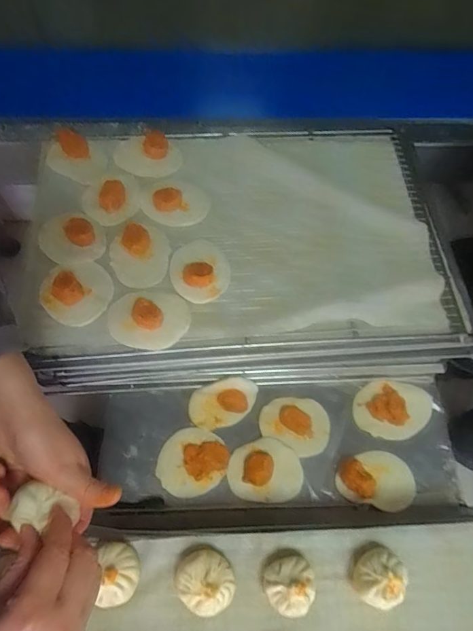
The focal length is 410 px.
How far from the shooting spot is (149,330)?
54.6 centimetres

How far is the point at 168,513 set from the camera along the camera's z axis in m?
0.54

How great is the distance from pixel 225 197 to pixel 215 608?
0.55 m

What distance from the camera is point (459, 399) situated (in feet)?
4.42

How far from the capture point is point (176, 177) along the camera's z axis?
680mm

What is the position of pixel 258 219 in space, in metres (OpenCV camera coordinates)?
(0.033, -0.148, 0.650)

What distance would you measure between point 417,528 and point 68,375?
1.546 ft

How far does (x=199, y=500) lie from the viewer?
556 millimetres

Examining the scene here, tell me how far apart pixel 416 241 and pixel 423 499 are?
0.38 m

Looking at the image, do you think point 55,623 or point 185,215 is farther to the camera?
point 185,215

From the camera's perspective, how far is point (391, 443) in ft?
1.98

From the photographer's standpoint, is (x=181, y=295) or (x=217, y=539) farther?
(x=181, y=295)

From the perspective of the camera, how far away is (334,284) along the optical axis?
60.4 centimetres

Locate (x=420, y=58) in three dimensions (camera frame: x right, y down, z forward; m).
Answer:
(0.398, -0.558, 0.944)

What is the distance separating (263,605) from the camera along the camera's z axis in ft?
1.43

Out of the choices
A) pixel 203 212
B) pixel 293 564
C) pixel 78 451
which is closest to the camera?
pixel 78 451

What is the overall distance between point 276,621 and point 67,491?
27.2 centimetres

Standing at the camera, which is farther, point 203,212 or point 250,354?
point 203,212

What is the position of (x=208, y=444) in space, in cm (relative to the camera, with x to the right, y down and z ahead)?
(-3.9, 18.3, 57.6)

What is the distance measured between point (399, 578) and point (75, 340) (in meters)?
0.46

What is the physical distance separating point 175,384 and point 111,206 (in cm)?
28.2

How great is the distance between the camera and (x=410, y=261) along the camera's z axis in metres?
0.63

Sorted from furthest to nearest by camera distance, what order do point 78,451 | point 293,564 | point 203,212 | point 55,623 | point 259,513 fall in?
point 203,212
point 259,513
point 293,564
point 78,451
point 55,623
